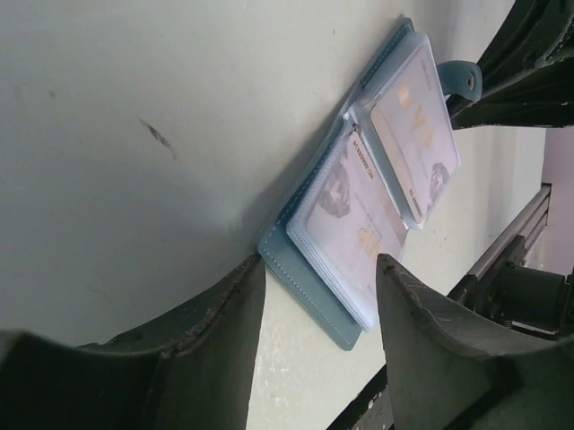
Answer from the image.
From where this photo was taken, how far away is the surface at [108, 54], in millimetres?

105

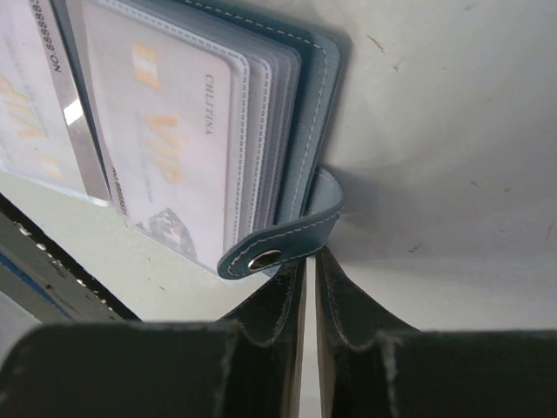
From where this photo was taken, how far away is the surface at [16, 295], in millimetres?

322

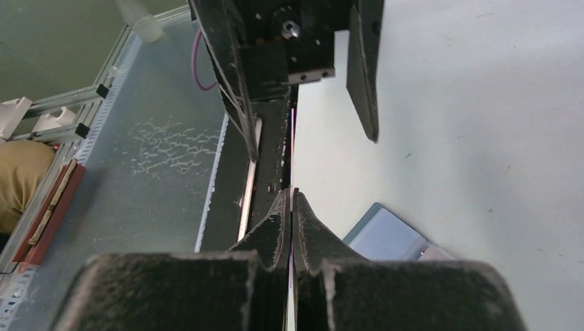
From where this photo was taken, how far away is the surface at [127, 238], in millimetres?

491

